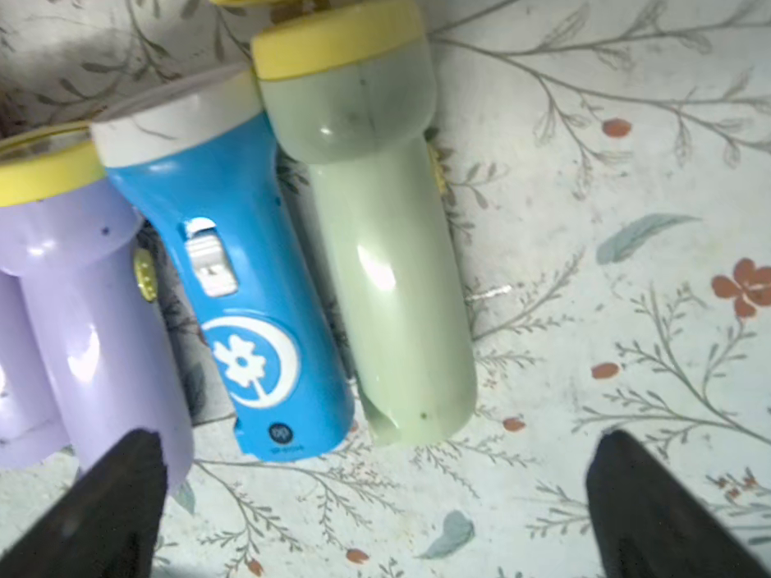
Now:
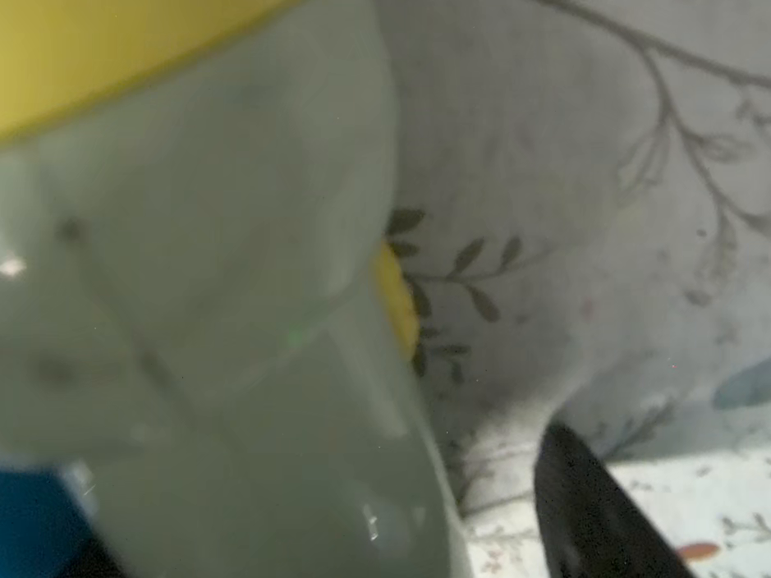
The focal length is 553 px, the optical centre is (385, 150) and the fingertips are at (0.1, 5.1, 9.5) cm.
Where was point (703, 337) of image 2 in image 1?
[585, 218]
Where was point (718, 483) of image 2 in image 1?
[609, 316]
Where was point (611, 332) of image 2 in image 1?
[541, 215]
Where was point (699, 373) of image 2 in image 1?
[587, 241]
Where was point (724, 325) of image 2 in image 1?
[594, 212]
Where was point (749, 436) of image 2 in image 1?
[619, 283]
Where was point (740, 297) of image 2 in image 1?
[598, 196]
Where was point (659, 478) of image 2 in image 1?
[577, 313]
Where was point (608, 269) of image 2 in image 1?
[536, 180]
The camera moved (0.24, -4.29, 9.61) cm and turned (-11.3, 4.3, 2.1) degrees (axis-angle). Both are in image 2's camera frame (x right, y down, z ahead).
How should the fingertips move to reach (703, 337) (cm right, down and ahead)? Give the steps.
In image 1: (585, 218)
Lens distortion: small
Corrected for the turn = (585, 218) rotated by (11.3, -4.3, -2.1) degrees = (539, 102)
Shift in y = 102 - 337 = -235 px
Pixels from centre = 102 - 150 = -48 px
Depth = (focal length * move down - pixels from centre * move ahead) / shift = (553 * (-4.29) - (-48) * 9.61) / (-235) = (-2372.37 - (-461.28)) / (-235) = -1911.09 / (-235) = 8.1 cm
Right of the camera ≈ 4.7 cm
Down from the camera ≈ 2.6 cm
From the fingertips = (right, down, depth) - fingertips = (4.7, 2.6, 8.1) - (0.1, 5.1, 9.5) = (4.6, -2.5, -1.4) cm
Would closing now pinch that exact spot? no
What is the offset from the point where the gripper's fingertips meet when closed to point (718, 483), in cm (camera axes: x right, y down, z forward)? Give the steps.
In image 1: (609, 316)
Lens distortion: small
Corrected for the turn = (609, 316) rotated by (11.3, -4.3, -2.1) degrees = (558, 193)
Shift in y = 193 - 483 = -290 px
Pixels from centre = 193 - 150 = 43 px
Depth = (focal length * move down - pixels from centre * move ahead) / shift = (553 * (-4.29) - 43 * 9.61) / (-290) = (-2372.37 - 413.23) / (-290) = -2785.6 / (-290) = 9.6 cm
Right of the camera ≈ 5.8 cm
Down from the camera ≈ 5.4 cm
From the fingertips = (right, down, depth) - fingertips = (5.8, 5.4, 9.6) - (0.1, 5.1, 9.5) = (5.7, 0.3, 0.1) cm
Would closing now pinch that exact spot? no
